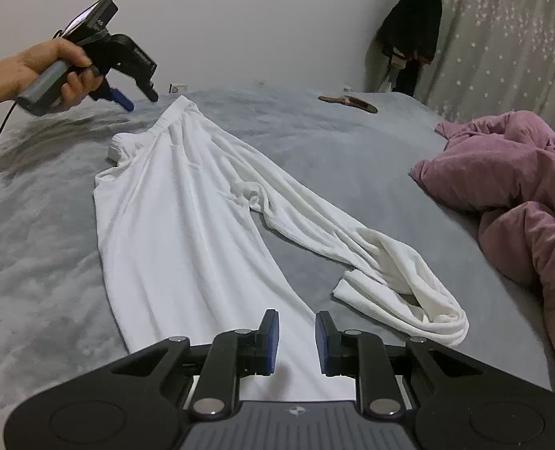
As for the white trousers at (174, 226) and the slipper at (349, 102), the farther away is the slipper.
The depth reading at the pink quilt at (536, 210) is 0.29 metres.
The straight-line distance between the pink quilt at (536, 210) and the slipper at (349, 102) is 0.75 metres.
